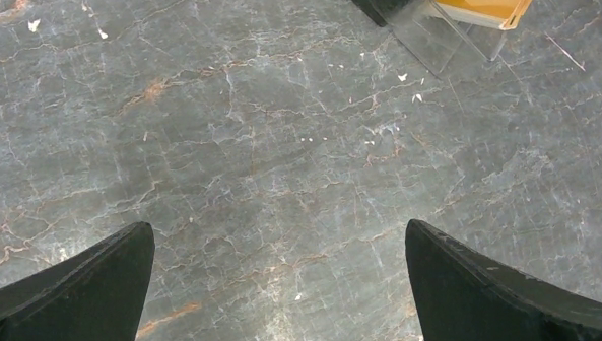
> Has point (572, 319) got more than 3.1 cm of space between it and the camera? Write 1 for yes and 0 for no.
1
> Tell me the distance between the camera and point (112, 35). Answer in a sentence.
The distance from the camera to point (112, 35) is 33.3 cm.
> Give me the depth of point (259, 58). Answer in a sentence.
Point (259, 58) has a depth from the camera of 37.5 cm.
